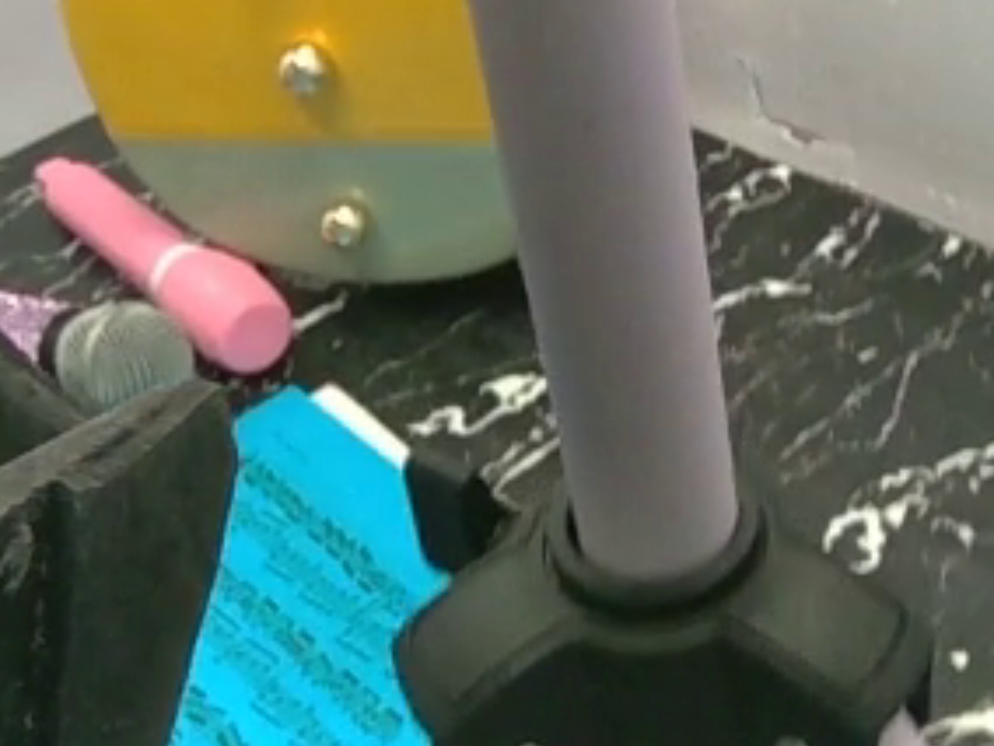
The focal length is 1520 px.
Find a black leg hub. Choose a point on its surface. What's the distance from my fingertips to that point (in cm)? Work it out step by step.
Where the fingertips would meet: pixel (608, 413), depth ≈ 14.9 cm
Black leg hub: pixel (656, 656), depth ≈ 17.2 cm
Ahead = object depth − fingertip depth = 17.2 − 14.9 = 2.3 cm
Right of the fingertips ≈ 0.4 cm
Down from the fingertips ≈ 3.0 cm
Total distance = √(ahead² + right² + down²) = √(2.3² + 0.4² + 3.0²) = 3.8 cm
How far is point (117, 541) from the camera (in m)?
0.119
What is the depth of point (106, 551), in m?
0.117
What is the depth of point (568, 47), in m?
0.137
